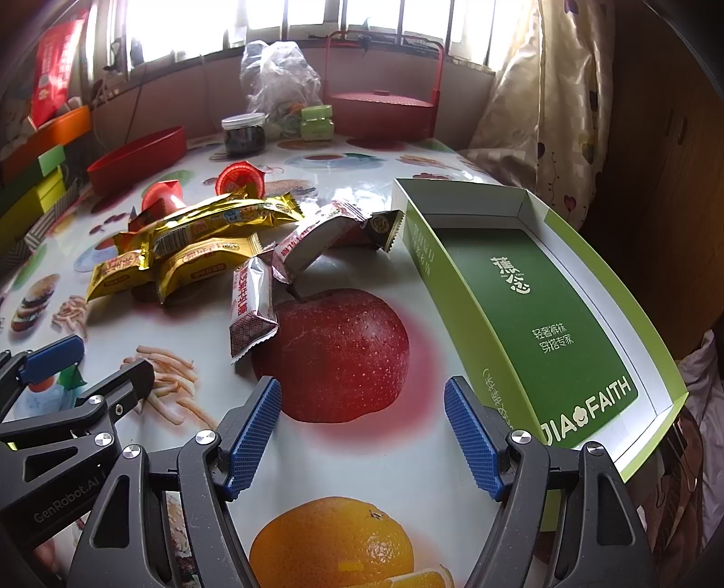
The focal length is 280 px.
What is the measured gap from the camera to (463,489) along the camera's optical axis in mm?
95

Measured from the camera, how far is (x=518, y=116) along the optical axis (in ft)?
1.757

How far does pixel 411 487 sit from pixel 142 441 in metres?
0.130

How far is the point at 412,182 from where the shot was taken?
0.208 m

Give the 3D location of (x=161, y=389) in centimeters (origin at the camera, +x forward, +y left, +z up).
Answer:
(11.5, 10.5, -4.3)

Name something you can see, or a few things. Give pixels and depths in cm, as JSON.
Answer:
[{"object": "open box", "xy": [534, 316], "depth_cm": 16.0}, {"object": "green box", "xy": [534, 289], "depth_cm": 17.7}]

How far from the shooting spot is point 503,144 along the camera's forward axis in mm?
601

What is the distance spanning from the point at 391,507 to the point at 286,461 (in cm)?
4.8

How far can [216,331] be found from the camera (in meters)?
0.143

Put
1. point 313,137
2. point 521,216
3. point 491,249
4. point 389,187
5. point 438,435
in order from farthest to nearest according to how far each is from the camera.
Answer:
1. point 313,137
2. point 389,187
3. point 521,216
4. point 491,249
5. point 438,435

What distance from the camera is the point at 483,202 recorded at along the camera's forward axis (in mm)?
229

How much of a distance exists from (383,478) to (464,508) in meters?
0.038

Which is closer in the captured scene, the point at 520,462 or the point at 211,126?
the point at 520,462

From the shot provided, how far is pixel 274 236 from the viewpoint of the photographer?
7.95 inches

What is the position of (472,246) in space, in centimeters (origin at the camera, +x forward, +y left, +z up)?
(20.7, -8.9, 4.9)

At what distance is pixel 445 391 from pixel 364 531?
70mm

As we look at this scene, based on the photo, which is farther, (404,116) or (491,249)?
(404,116)

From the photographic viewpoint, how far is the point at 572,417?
112 millimetres
